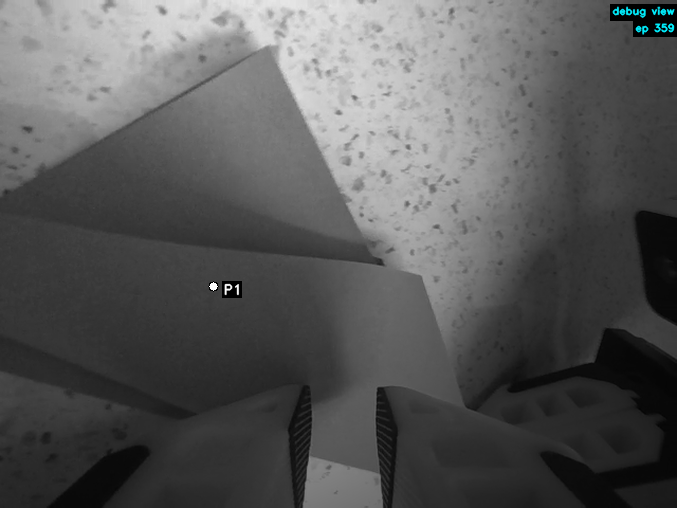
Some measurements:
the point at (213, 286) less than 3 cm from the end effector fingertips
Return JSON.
{"value": false}
